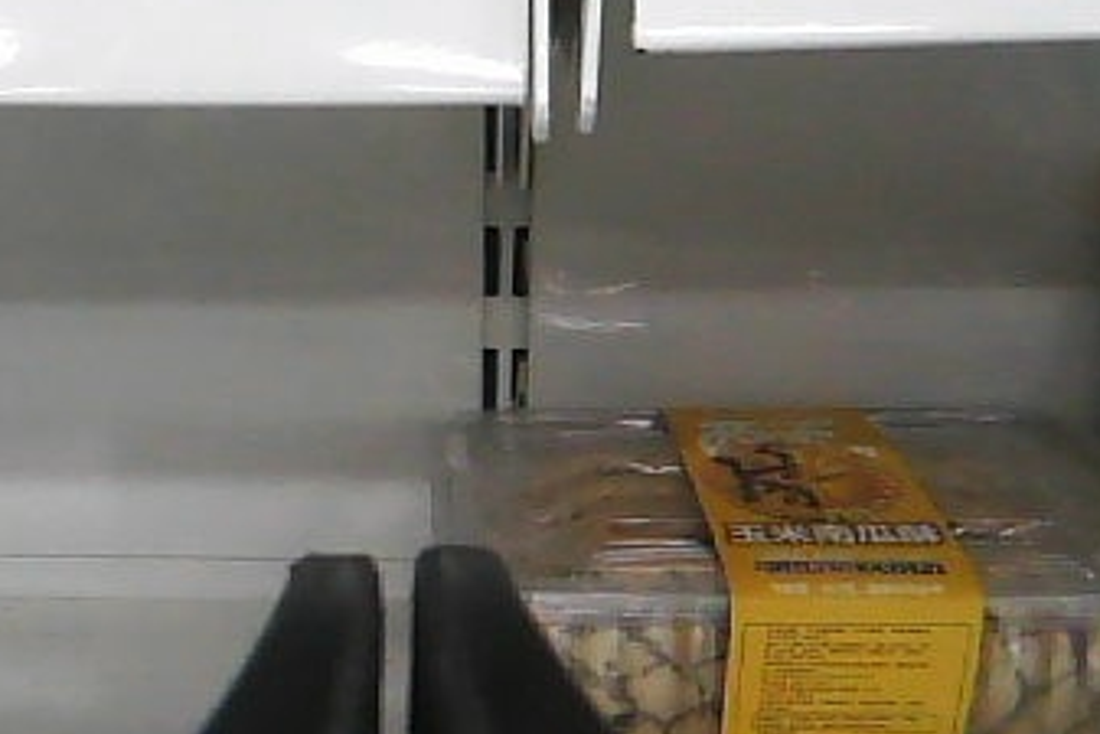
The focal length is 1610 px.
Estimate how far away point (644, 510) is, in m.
0.526
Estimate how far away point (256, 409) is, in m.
0.638
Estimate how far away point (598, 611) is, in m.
0.481
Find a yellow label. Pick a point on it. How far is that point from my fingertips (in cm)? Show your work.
Where the fingertips would meet: at (392, 672), depth ≈ 12.0 cm
Yellow label: at (856, 598), depth ≈ 47.0 cm
Forward = object depth - fingertip depth = 47.0 - 12.0 = 35.0 cm
Right of the fingertips ≈ 13.5 cm
Down from the fingertips ≈ 6.6 cm
Distance = √(forward² + right² + down²) = √(35.0² + 13.5² + 6.6²) = 38.1 cm
